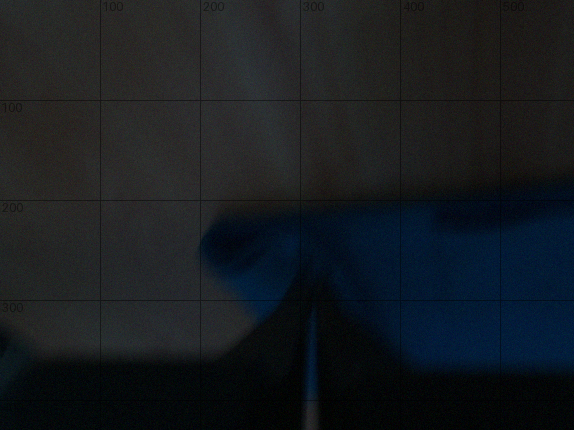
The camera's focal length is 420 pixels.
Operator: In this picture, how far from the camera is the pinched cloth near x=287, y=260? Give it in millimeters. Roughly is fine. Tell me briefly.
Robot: 158 millimetres.
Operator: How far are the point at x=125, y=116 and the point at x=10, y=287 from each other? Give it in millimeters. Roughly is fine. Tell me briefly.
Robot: The distance is about 168 millimetres.
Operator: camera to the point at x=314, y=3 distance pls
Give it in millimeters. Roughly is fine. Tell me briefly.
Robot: Approximately 104 millimetres.
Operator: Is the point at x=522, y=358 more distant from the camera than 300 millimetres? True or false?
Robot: False.
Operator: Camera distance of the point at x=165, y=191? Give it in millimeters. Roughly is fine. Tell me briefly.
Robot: 164 millimetres, roughly.
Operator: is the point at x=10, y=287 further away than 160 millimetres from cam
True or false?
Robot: True.
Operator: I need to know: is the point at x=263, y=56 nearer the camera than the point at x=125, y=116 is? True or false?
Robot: True.
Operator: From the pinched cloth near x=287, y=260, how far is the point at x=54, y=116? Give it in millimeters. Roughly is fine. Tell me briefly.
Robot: Straight line: 95 millimetres.
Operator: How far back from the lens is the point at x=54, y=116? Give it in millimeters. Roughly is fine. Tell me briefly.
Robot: Maybe 148 millimetres.
